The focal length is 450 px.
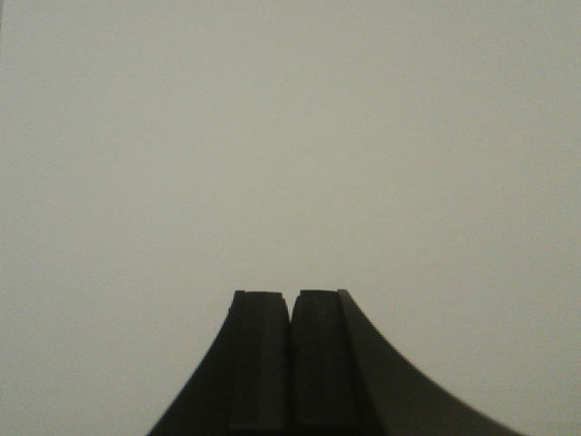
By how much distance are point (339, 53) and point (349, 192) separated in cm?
20.8

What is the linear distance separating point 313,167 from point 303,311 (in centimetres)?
56.7

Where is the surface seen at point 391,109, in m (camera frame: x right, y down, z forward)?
(0.154, -0.140, 0.667)

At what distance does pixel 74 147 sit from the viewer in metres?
0.663

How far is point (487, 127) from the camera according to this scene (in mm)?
666

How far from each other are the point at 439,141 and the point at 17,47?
2.101ft

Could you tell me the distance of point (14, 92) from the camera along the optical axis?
67.1cm

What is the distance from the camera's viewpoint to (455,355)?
0.666 metres

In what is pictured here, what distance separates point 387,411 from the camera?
68mm

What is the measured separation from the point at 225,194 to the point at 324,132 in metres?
0.175

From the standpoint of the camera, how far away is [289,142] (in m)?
0.668

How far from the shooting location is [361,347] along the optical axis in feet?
0.291

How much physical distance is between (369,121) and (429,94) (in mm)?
99

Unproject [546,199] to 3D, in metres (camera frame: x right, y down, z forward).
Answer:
(0.382, -0.006, 0.665)

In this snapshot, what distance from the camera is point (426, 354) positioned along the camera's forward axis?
26.21 inches

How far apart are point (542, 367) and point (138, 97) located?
0.721 m

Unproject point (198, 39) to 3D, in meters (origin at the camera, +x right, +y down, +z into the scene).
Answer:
(-0.133, -0.244, 0.668)

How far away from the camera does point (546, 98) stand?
66.8 cm
